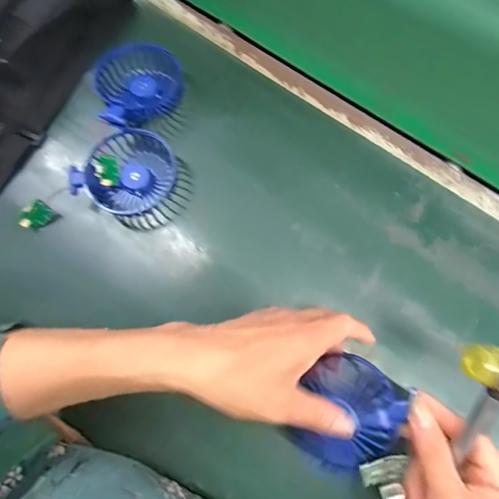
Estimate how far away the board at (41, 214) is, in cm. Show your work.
Edges: (45, 202), (22, 227)
Real size ≈ 3.4 cm
Apparent size = √((45 − 22)² + (227 − 202)²) = 34 px
Focal length ≈ 390 px
Depth = focal length × real size ÷ apparent size = 390 × 3.4 ÷ 34 = 39.0 cm
